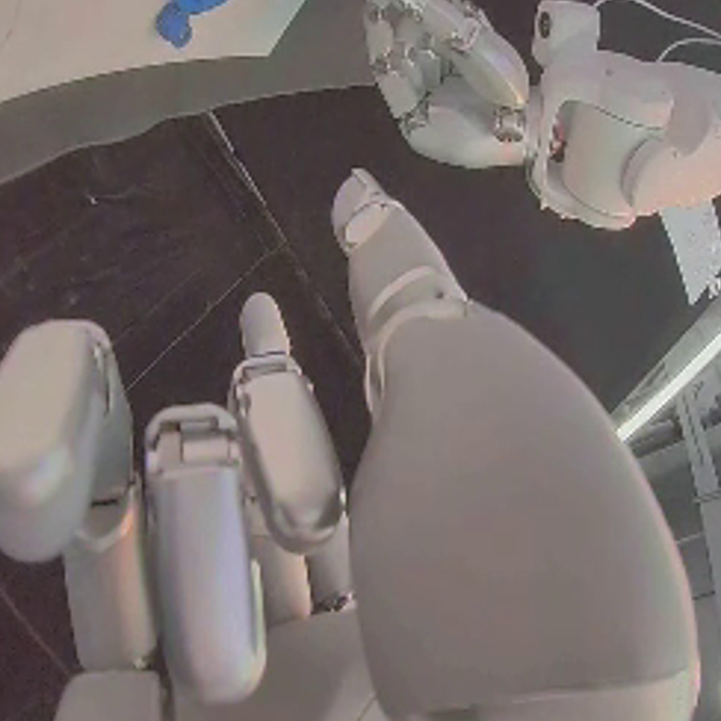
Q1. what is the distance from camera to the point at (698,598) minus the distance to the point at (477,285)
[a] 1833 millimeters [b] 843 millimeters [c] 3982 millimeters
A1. b

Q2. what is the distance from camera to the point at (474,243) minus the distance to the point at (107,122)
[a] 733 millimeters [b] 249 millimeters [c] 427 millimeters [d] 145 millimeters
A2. a

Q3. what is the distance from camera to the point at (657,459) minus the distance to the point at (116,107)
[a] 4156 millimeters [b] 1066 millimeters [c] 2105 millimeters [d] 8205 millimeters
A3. c

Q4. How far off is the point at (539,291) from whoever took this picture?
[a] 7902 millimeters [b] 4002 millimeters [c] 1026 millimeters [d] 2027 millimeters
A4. c

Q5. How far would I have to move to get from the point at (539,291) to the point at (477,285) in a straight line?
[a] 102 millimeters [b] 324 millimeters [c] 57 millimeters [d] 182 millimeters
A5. d

